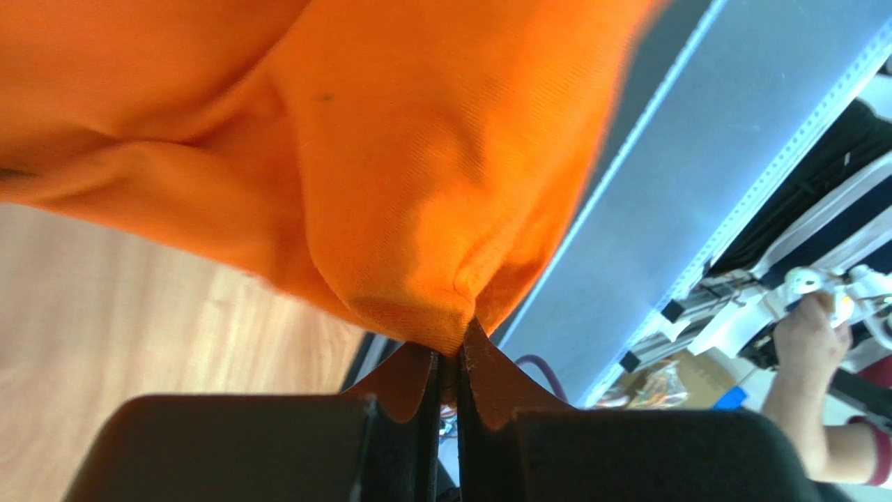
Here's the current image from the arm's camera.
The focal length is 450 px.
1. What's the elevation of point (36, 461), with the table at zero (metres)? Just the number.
0.000
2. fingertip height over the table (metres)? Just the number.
0.082
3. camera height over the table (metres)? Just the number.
0.155
